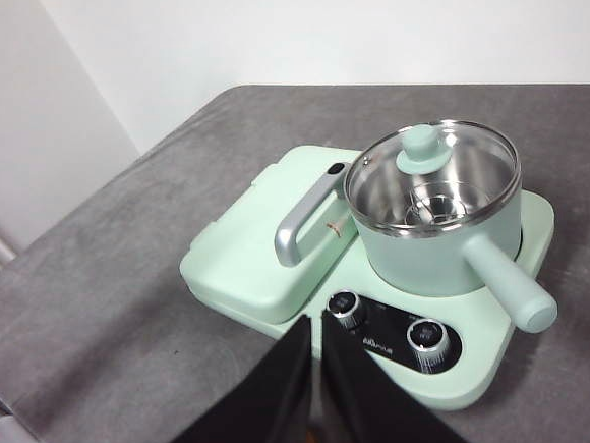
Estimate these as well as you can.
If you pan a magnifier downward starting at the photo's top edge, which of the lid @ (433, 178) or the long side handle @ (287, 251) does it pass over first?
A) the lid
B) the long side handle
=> A) the lid
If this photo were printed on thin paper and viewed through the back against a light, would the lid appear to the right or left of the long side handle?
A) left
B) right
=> A) left
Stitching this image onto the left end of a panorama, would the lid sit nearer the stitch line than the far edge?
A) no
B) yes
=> B) yes
